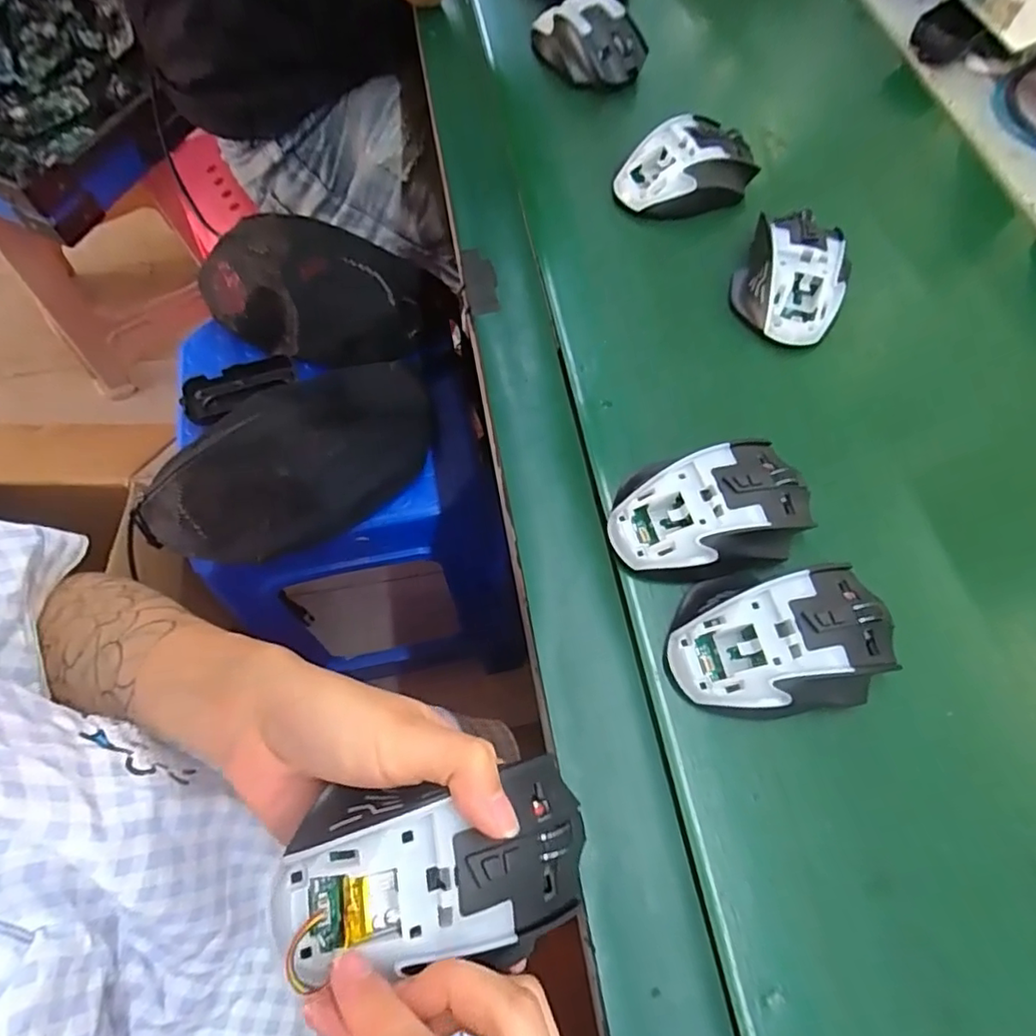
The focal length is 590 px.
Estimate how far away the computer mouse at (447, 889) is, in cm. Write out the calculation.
Endpoints: (271, 900), (580, 853)
Actual size ≈ 11.1 cm
Size in the image = √((580 - 271)² + (900 - 853)²) = 313 px
Distance = focal length · actual size / size in the image = 590 · 11.1 / 313 = 20.9 cm
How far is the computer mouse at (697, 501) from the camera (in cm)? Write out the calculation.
Endpoints: (607, 533), (810, 494)
Actual size ≈ 11.3 cm
Size in the image = √((810 - 607)² + (533 - 494)²) = 207 px
Distance = focal length · actual size / size in the image = 590 · 11.3 / 207 = 32.2 cm
